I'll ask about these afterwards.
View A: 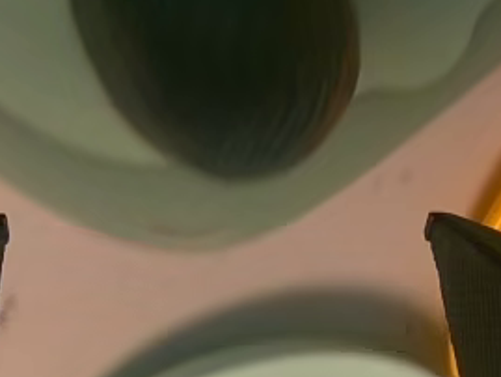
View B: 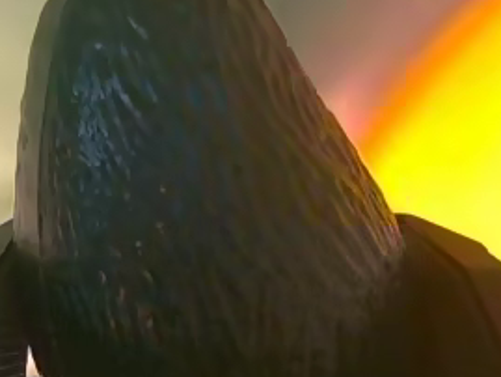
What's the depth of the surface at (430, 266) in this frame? The surface at (430, 266) sits about 10.8 cm away.
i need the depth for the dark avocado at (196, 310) Estimated at 9.0 cm.
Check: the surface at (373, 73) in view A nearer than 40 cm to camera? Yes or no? yes
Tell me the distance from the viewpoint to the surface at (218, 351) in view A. It's roughly 24.7 cm from the lens.
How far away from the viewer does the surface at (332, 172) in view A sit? Its depth is about 22.1 cm.
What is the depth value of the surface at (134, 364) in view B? Somewhere near 9.3 cm.
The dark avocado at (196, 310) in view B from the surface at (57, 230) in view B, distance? They're about 2.1 cm apart.
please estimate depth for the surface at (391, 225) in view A It's 24.1 cm away.
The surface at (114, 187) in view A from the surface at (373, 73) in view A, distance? About 7.8 cm apart.
